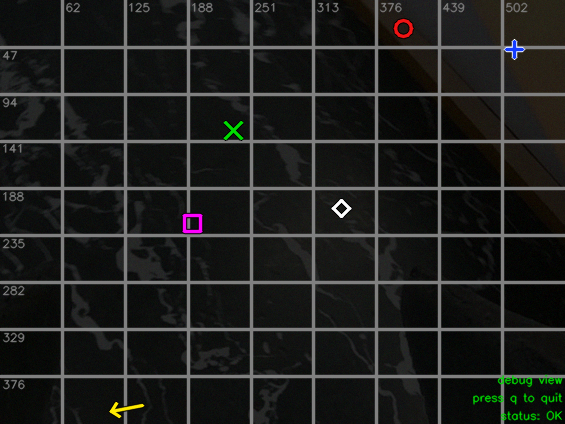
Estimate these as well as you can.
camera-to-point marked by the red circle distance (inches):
15
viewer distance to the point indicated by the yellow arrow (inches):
14
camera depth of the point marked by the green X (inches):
15
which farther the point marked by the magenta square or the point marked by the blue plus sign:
point marked by the magenta square
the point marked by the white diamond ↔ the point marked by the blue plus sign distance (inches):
7
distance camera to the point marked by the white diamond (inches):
15
